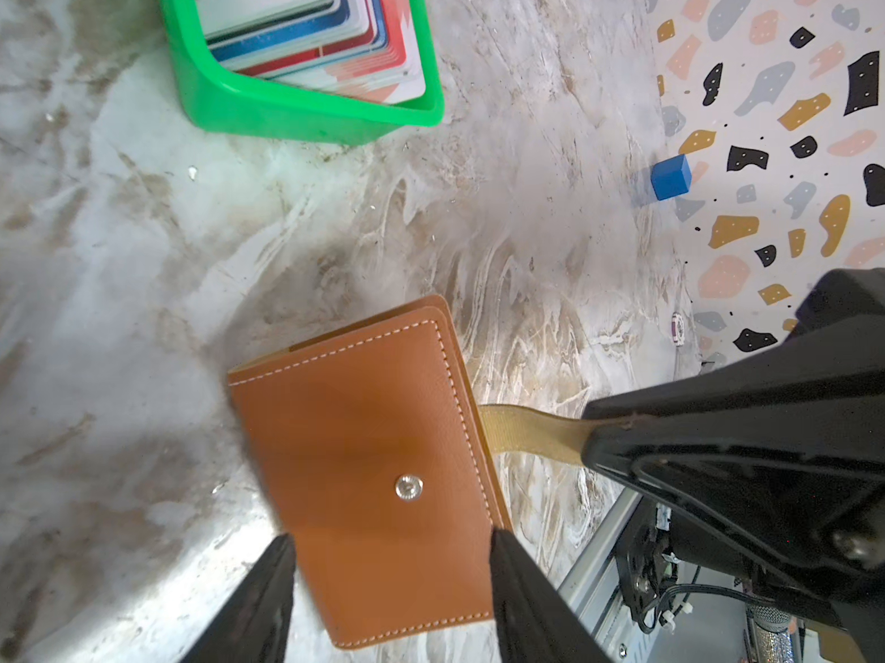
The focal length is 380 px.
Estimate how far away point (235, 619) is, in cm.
6.8
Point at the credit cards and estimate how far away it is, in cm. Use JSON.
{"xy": [314, 37], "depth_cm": 12.8}
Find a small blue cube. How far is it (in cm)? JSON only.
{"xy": [671, 177], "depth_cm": 42.9}
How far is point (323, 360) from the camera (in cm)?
11.9
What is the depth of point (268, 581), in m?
0.077
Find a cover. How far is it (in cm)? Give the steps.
Location: (360, 443)
Endpoints: (333, 333), (434, 628)
Span in pixels = sqrt((434 - 333)^2 + (628 - 333)^2) = 312 px
Actual span ≈ 10.5 cm
Distance = focal length * actual span / span in pixels = 380 * 10.5 / 312 = 12.8 cm
